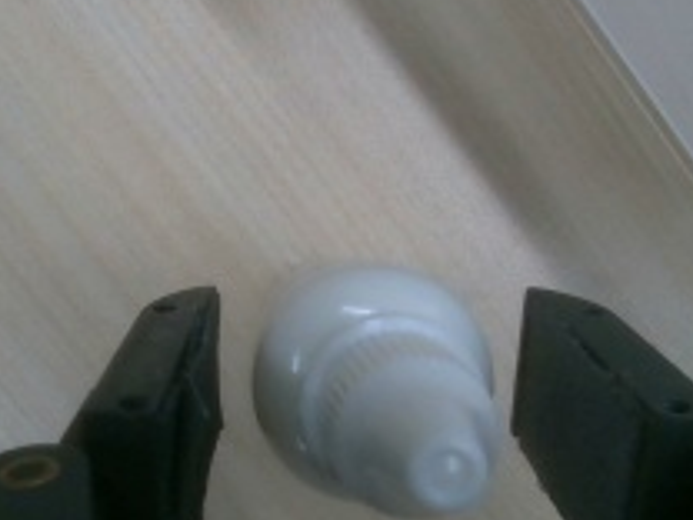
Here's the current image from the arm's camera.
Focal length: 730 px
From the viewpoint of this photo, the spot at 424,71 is 14.1 cm away.
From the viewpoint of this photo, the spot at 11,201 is 13.2 cm away.
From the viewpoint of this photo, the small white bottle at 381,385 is 9.3 cm away.
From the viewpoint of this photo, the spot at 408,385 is 9.2 cm away.
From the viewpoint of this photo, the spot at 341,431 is 9.7 cm away.
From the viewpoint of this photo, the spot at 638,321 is 14.9 cm away.
